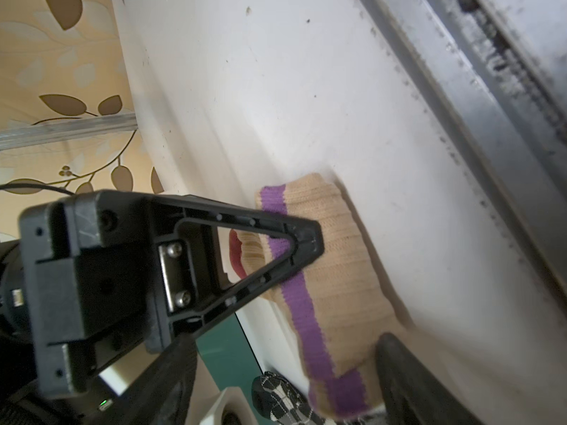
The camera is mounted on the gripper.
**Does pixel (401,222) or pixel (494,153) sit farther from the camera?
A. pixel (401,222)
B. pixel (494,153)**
A

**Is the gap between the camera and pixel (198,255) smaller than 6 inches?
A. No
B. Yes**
B

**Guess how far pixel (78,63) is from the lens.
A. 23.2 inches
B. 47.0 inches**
A

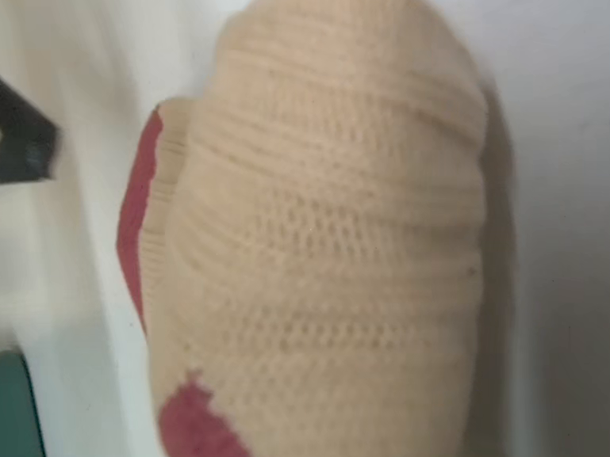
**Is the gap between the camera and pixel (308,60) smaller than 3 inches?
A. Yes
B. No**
A

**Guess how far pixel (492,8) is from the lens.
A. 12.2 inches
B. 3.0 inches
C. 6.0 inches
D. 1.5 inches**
B

